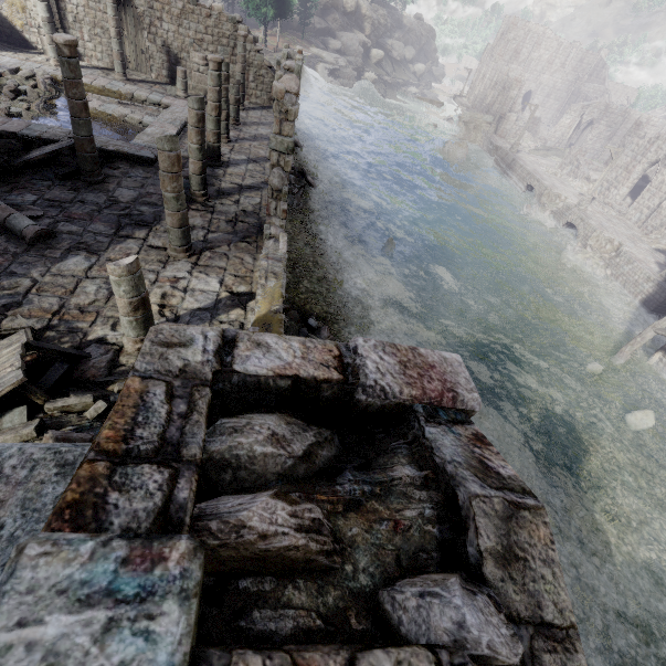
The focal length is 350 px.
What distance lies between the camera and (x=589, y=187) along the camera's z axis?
3382 centimetres

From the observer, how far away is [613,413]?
49.1 feet

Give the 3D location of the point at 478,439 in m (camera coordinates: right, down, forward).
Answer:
(0.55, 0.40, 1.34)

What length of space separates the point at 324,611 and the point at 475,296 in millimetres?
20400

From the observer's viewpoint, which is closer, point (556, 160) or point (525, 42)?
point (556, 160)

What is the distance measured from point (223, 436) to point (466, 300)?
1943 cm

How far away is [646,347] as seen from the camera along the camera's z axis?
19.1 meters

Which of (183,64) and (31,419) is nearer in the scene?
(31,419)

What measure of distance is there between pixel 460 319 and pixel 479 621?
17728 mm

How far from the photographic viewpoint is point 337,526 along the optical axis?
1002mm

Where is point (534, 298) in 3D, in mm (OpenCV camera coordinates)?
(11790, -2032, 20705)

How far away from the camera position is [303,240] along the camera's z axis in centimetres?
1770

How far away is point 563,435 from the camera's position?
1344cm

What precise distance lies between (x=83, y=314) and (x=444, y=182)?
1289 inches

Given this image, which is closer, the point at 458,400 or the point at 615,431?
the point at 458,400

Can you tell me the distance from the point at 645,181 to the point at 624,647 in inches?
1605

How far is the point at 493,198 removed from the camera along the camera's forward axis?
3242cm

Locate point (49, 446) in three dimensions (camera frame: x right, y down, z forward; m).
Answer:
(-1.31, 0.52, 1.64)

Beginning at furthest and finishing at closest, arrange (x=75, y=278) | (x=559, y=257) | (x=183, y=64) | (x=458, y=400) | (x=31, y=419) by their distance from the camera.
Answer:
(x=559, y=257), (x=183, y=64), (x=75, y=278), (x=31, y=419), (x=458, y=400)

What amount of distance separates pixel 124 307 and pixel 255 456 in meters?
7.12

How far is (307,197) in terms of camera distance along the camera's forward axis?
2157cm

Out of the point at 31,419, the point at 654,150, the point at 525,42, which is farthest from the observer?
the point at 525,42

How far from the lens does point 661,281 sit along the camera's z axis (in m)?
21.6
